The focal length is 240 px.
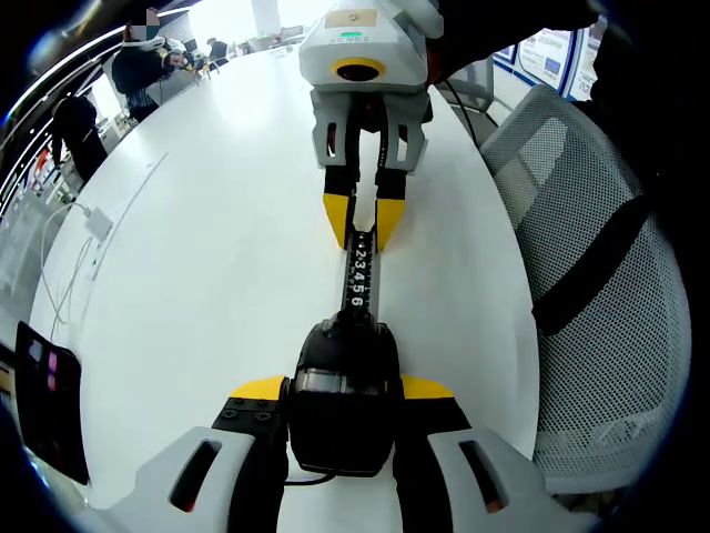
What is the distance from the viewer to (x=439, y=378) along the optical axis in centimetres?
16.0

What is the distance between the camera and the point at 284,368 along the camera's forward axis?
0.544 ft

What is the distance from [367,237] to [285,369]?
5.12 inches

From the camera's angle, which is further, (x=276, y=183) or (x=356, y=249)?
(x=276, y=183)

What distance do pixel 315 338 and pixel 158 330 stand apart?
8.12 inches

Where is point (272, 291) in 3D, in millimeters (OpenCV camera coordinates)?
(-67, 18, 195)

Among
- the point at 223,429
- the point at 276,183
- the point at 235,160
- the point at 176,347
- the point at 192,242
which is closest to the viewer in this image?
the point at 223,429

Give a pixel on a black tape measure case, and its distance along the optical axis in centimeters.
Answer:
(343, 384), 7.4 centimeters

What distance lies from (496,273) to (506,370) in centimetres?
9.3

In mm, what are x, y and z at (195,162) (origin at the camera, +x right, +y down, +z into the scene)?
(-262, -184, 306)

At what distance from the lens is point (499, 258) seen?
20.5cm

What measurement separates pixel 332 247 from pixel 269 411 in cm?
15.9

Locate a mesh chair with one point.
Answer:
[605, 289]

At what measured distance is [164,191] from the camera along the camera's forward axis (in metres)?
0.28

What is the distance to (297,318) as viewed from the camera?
184 millimetres

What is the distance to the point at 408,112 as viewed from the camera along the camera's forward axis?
0.14 metres

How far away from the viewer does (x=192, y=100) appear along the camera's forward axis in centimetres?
54.0

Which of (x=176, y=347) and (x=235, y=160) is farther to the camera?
(x=235, y=160)

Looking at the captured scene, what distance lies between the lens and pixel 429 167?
0.27 m
